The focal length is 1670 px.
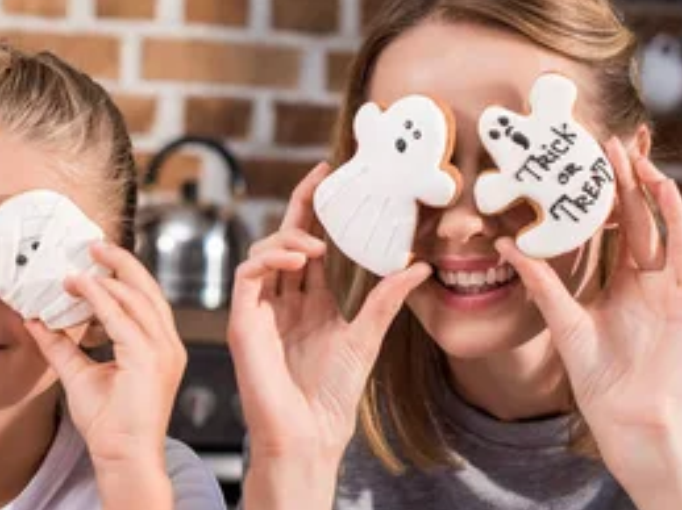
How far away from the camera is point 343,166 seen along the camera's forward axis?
1031 mm

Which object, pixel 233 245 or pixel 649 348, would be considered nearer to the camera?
pixel 649 348

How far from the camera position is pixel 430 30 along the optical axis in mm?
1097

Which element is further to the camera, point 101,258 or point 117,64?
point 117,64

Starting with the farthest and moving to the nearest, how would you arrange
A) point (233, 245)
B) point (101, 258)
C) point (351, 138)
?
point (233, 245) → point (351, 138) → point (101, 258)

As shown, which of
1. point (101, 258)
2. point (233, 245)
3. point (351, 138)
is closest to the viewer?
point (101, 258)

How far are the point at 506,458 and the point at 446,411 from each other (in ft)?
0.19

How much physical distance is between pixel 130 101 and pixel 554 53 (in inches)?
59.7

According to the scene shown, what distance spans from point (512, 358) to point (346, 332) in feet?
0.69

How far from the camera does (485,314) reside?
3.43 ft

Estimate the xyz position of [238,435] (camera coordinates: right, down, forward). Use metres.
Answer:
(-0.13, 0.22, 2.03)

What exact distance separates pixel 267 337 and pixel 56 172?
0.17 metres

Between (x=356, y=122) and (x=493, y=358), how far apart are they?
0.26 m

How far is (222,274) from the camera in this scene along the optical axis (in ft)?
7.08

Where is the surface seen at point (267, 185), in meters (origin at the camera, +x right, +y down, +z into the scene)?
(-0.11, -0.11, 2.57)

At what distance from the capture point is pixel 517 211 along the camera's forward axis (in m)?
1.04

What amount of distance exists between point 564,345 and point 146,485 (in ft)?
0.90

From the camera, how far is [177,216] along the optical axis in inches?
85.2

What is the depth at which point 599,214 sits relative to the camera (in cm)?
100

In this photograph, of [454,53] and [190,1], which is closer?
[454,53]

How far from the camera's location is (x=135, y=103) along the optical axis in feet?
8.29

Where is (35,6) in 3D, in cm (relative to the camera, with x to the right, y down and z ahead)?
(-46, -37, 249)

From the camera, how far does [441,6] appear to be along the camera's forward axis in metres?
1.11
